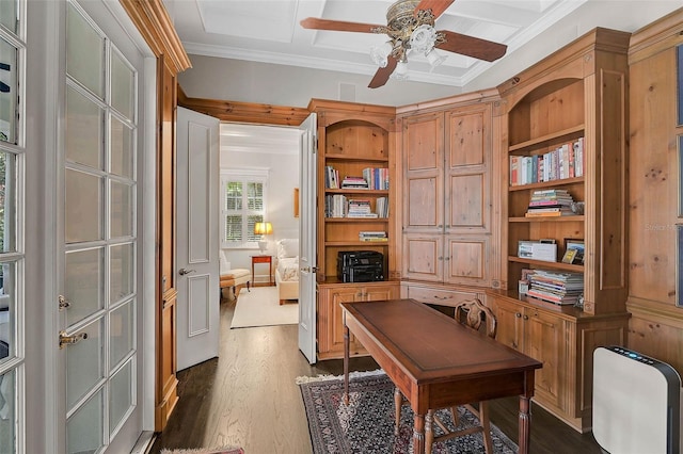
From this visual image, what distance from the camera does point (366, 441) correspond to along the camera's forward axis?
6.72 feet

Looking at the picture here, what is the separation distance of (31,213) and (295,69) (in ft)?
10.2

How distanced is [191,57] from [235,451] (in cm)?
351

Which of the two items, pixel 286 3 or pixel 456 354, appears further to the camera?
pixel 286 3

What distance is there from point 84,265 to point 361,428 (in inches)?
73.3

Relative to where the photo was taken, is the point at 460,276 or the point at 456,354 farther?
the point at 460,276

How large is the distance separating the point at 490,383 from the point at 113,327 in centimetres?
188

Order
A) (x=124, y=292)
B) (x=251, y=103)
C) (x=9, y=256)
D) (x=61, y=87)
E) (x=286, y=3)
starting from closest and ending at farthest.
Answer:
(x=9, y=256)
(x=61, y=87)
(x=124, y=292)
(x=286, y=3)
(x=251, y=103)

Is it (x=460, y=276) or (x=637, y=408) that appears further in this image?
(x=460, y=276)

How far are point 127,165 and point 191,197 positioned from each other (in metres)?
1.26

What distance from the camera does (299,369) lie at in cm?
311

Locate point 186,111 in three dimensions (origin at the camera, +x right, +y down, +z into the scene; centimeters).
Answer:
(-144, -107, 307)

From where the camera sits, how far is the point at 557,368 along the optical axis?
2305 millimetres

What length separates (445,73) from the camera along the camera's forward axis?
13.1ft

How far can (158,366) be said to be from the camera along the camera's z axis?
2125 mm

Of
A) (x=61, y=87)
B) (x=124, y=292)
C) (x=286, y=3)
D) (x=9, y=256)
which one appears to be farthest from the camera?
(x=286, y=3)

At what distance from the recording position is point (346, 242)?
3.48 m

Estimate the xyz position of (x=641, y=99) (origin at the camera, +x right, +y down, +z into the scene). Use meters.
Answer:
(1.96, -0.83, 2.15)

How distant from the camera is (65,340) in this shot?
1260 millimetres

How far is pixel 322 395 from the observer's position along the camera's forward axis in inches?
103

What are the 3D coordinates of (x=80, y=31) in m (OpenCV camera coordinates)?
(-1.12, -0.84, 1.42)

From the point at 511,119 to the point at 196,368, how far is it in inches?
146

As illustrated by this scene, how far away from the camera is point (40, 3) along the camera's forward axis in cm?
112
